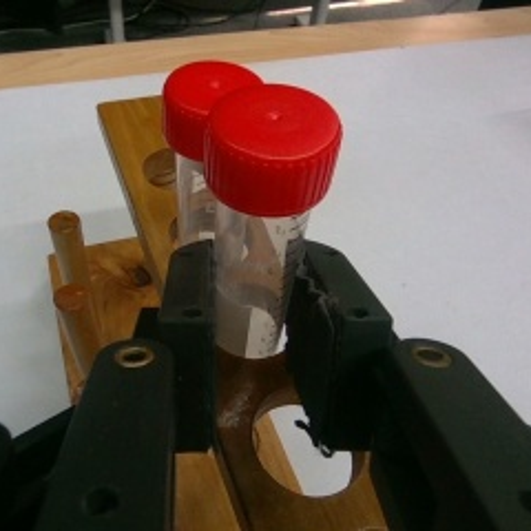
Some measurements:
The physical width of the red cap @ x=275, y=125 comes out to 2 cm.
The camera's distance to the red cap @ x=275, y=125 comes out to 7 cm.
